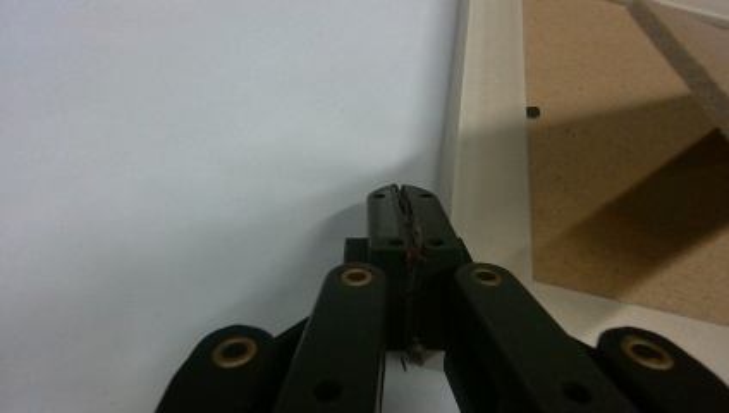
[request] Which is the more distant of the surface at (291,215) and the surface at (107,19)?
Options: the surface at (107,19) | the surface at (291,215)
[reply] the surface at (107,19)
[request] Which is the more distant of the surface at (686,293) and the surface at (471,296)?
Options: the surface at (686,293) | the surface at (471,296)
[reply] the surface at (686,293)
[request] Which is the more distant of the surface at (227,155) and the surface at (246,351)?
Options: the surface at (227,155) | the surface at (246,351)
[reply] the surface at (227,155)
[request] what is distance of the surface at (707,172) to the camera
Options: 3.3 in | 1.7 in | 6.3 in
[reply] 6.3 in
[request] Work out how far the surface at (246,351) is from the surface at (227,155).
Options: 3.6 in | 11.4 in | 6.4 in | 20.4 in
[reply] 3.6 in
